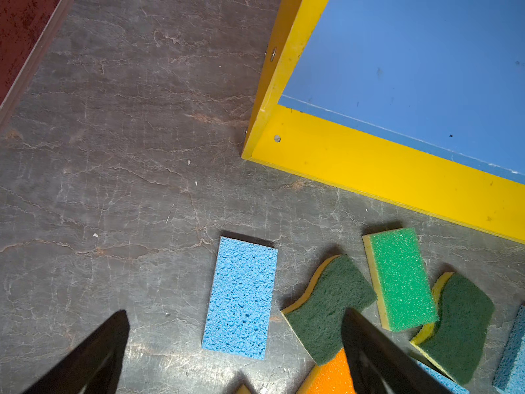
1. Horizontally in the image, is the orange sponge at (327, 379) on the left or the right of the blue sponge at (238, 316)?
Right
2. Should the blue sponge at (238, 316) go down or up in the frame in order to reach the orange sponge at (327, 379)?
Down
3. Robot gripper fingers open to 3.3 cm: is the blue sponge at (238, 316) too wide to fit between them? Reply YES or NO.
YES
